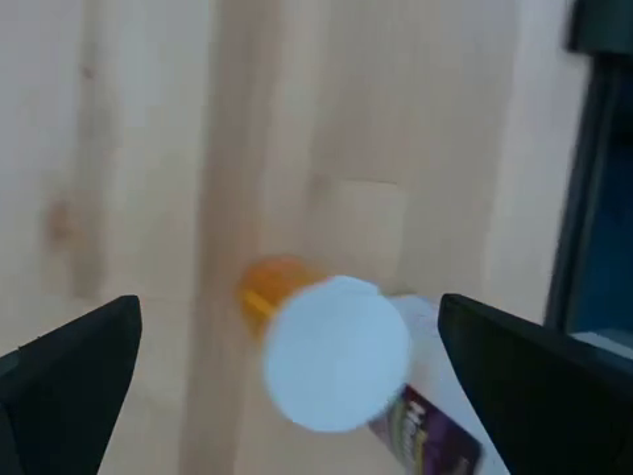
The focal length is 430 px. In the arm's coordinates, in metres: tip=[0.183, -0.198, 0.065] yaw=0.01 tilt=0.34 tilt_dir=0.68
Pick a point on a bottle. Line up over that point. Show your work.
Bottle: at (358, 368)
Going straight down, the gripper lands at: (277, 302)
Gap right in the image ~ 0.025 m
Gap up in the image ~ -0.021 m
Image right, in the arm's axes = (cos(yaw), sin(yaw)) = (cos(0.01), sin(0.01)) = (1.000, 0.010)
Image up, in the arm's axes = (-sin(yaw), cos(yaw)) = (-0.010, 1.000)
Move = gap right * image right + gap up * image up = 0.025 * (1.000, 0.010) + (-0.021) * (-0.010, 1.000) = (0.025, -0.021) m
New position = tip + move = (0.183, -0.198) + (0.025, -0.021) = (0.208, -0.219) m
Length of the move = sqrt(0.025**2 + (-0.021)**2) = 0.033 m
Lined up before the move (within 0.02 m)? 0.033 >= 0.02, so no
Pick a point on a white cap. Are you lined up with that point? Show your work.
White cap: at (336, 348)
Going straight down, the gripper lands at: (277, 302)
Gap right in the image ~ 0.017 m
Gap up in the image ~ -0.014 m
Image right, in the arm's axes = (cos(yaw), sin(yaw)) = (cos(0.01), sin(0.01)) = (1.000, 0.010)
Image up, in the arm's axes = (-sin(yaw), cos(yaw)) = (-0.010, 1.000)
Move = gap right * image right + gap up * image up = 0.017 * (1.000, 0.010) + (-0.014) * (-0.010, 1.000) = (0.017, -0.014) m
New position = tip + move = (0.183, -0.198) + (0.017, -0.014) = (0.200, -0.212) m
Length of the move = sqrt(0.017**2 + (-0.014)**2) = 0.022 m
Lined up (within 0.02 m)? 0.022 >= 0.02, so no
